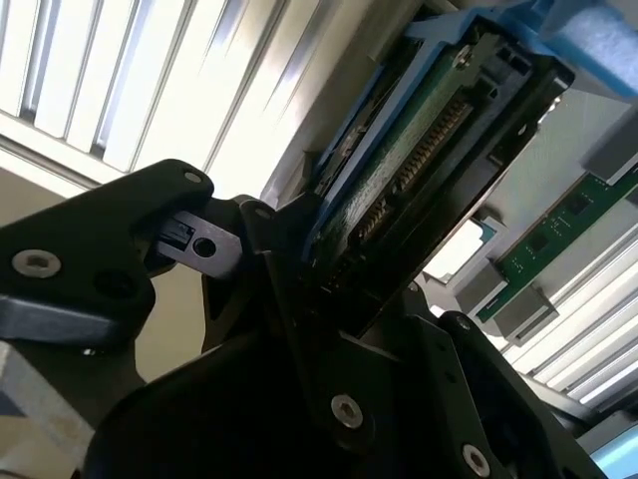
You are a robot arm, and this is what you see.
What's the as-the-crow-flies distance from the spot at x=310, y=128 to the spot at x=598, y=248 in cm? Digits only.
19.8

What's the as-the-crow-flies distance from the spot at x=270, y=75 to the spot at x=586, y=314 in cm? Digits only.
27.4

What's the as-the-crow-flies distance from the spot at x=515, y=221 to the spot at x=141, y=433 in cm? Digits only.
24.1

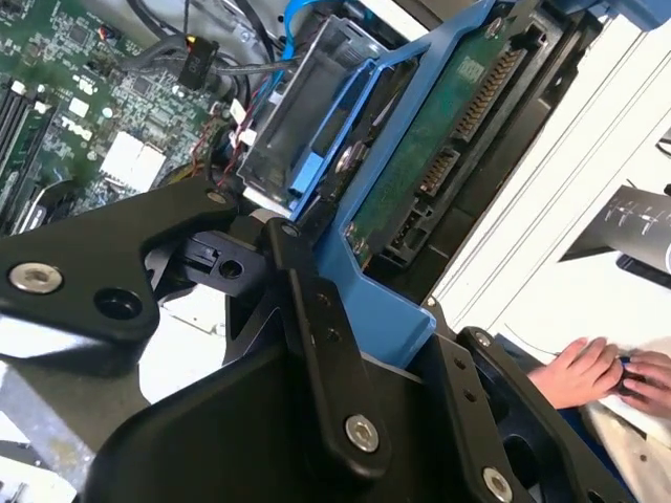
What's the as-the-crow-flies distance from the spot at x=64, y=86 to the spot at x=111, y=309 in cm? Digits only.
39.4

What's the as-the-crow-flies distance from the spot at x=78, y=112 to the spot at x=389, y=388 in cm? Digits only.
40.6

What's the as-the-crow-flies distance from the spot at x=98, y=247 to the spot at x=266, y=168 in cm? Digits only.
22.4

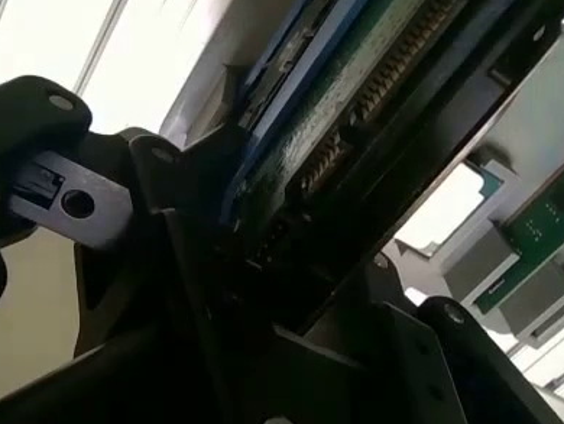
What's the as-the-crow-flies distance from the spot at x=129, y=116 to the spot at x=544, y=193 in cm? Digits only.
18.3

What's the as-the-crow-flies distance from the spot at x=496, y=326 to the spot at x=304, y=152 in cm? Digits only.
22.6

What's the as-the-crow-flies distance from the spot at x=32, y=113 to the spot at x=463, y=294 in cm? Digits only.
21.4

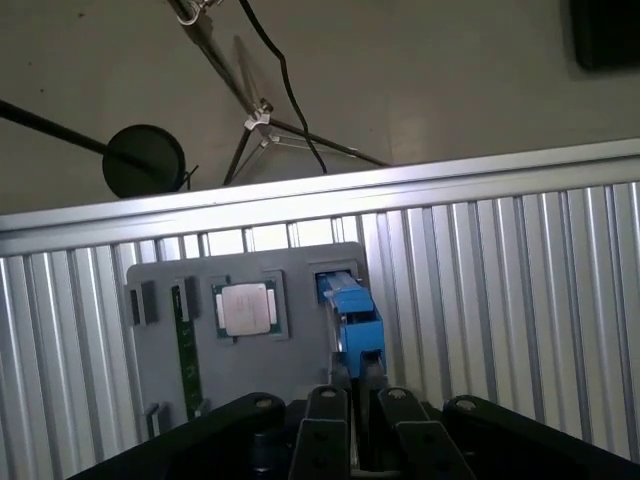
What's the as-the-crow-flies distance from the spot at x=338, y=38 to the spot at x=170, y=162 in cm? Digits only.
60.1

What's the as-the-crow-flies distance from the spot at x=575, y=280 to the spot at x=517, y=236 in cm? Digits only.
6.5

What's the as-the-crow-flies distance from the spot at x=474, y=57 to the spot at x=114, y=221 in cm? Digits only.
114.5

